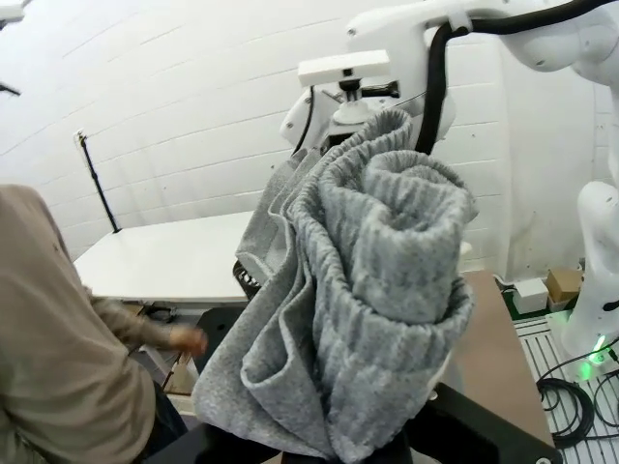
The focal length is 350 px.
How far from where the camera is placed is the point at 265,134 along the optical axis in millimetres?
1672

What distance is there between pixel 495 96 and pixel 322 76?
144.8 cm

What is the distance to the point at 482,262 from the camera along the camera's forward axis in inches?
69.13

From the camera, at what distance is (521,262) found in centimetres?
166.3

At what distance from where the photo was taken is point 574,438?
0.458m

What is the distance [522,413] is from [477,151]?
133.7 cm

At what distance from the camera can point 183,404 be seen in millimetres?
1405

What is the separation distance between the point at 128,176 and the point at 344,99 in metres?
1.972

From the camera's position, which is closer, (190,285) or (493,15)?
(493,15)

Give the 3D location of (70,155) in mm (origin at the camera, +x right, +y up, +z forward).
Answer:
(-1570, 533, 1878)

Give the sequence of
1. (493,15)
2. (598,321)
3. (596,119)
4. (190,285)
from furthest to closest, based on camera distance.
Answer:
(596,119) > (190,285) > (598,321) > (493,15)

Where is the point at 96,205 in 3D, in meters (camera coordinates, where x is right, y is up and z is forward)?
(-1.422, 0.206, 2.032)

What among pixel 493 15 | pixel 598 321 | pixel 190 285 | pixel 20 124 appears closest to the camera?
pixel 493 15

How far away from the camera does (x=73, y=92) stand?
166.2cm

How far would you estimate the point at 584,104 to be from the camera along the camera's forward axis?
1230mm

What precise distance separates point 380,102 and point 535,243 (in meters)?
1.713

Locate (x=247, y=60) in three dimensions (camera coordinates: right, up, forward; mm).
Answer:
(-296, 839, 1507)

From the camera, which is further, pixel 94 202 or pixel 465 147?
pixel 94 202

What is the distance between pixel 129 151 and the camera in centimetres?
181.8

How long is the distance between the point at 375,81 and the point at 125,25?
6.050ft

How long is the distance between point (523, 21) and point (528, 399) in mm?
565

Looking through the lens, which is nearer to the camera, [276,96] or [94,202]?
[276,96]

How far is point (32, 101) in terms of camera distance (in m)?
1.707
